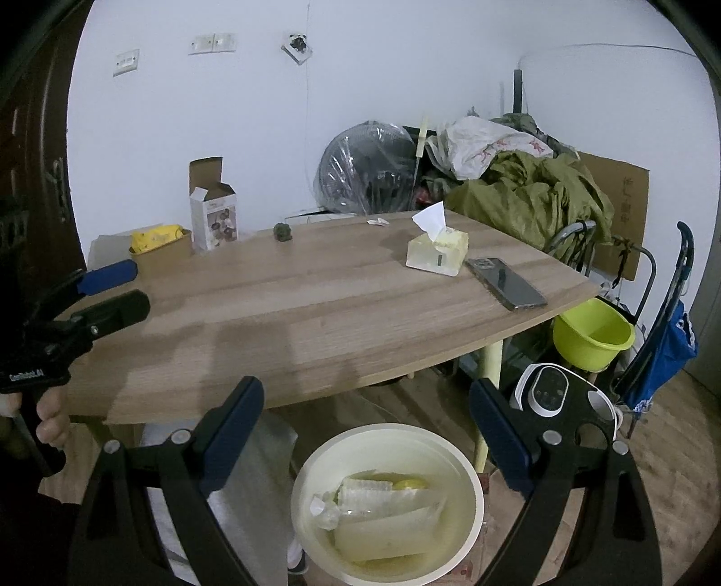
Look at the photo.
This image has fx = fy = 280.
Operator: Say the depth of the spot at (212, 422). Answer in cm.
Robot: 7.6 centimetres
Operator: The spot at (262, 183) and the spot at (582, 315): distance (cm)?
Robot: 140.4 centimetres
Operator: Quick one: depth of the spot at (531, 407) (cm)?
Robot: 62.1 centimetres
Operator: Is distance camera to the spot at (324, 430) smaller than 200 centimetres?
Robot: yes
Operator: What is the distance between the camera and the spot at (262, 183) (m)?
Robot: 0.860 metres
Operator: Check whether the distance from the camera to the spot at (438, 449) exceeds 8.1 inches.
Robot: yes
